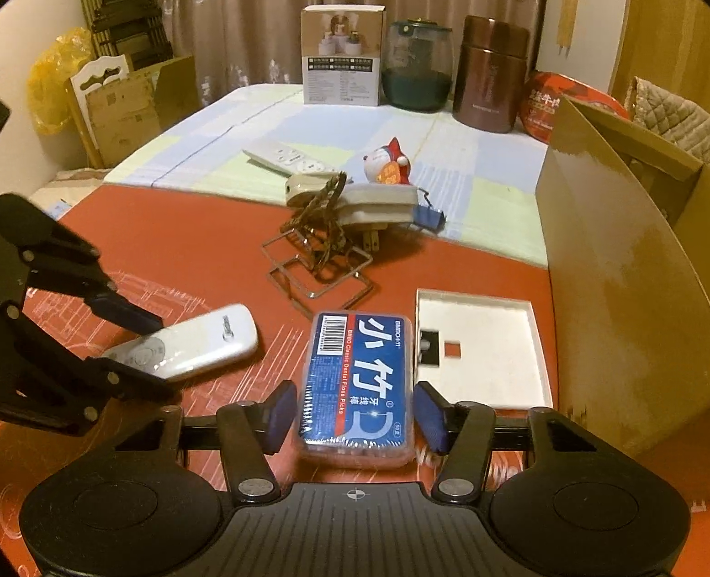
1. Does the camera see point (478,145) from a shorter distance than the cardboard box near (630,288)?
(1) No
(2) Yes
1
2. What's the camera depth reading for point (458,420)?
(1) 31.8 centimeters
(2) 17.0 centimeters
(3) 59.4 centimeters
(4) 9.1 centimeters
4
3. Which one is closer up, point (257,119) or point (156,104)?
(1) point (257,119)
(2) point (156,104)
1
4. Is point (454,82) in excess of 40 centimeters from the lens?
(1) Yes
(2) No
1
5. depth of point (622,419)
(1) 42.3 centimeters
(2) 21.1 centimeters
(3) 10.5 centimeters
3
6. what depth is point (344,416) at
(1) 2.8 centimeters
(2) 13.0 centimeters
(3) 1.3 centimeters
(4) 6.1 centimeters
2
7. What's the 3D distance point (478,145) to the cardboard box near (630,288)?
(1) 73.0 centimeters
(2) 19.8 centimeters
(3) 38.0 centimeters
3
